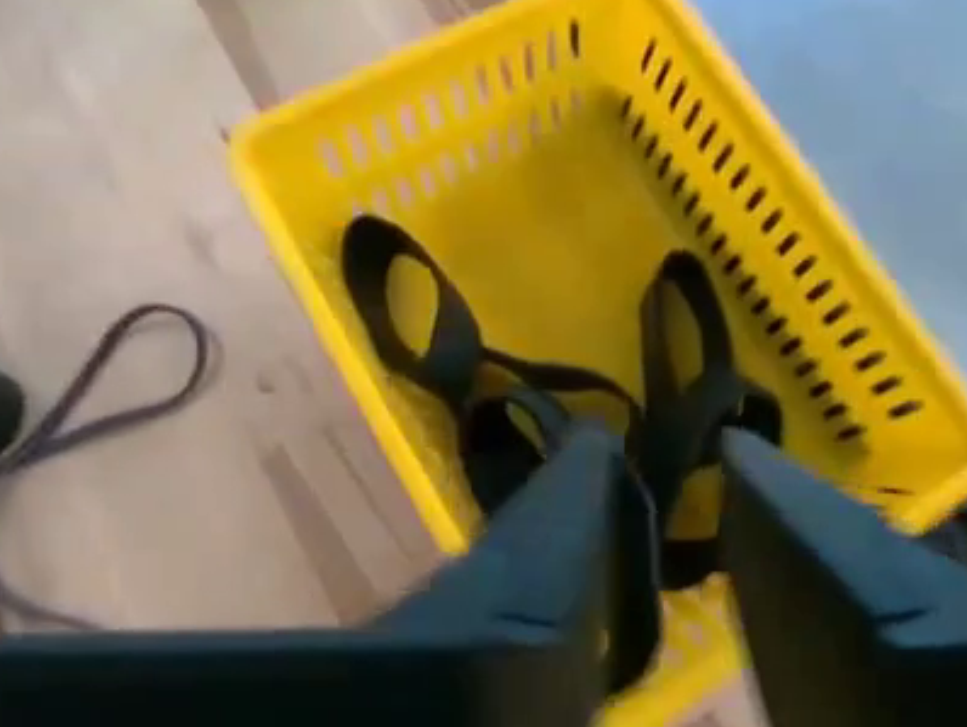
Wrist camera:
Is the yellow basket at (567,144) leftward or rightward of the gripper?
Left.
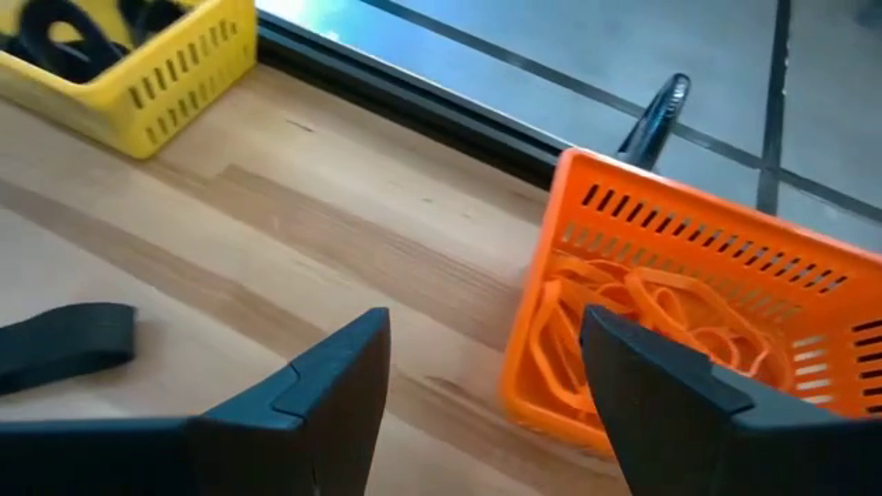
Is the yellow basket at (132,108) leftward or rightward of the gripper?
Left.
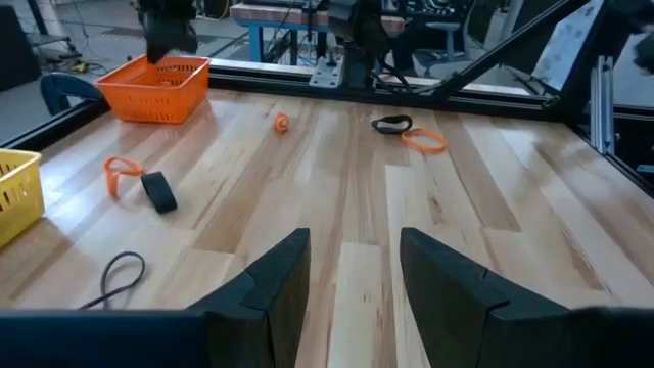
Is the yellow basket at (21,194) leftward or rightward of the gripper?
Left.
